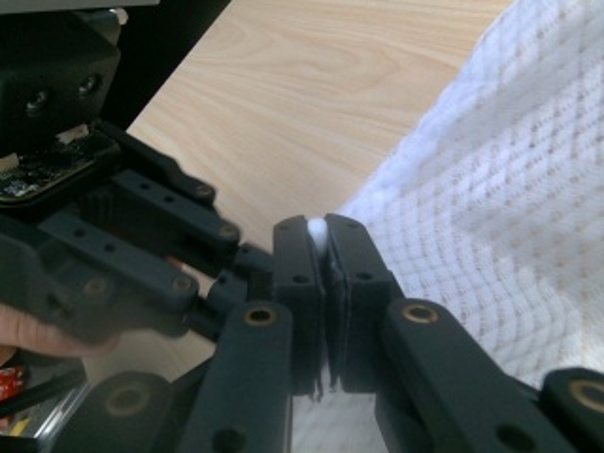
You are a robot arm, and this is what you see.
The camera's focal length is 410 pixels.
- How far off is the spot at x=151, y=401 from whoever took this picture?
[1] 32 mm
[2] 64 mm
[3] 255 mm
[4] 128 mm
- [2] 64 mm
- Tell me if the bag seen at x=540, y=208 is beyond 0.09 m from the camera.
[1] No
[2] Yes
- [2] Yes
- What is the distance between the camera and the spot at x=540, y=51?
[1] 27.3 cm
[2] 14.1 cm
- [2] 14.1 cm
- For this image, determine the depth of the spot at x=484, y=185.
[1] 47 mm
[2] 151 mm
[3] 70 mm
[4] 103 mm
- [2] 151 mm
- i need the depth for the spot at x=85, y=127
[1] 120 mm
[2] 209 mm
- [1] 120 mm
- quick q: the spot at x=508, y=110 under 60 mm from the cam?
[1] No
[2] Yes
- [1] No
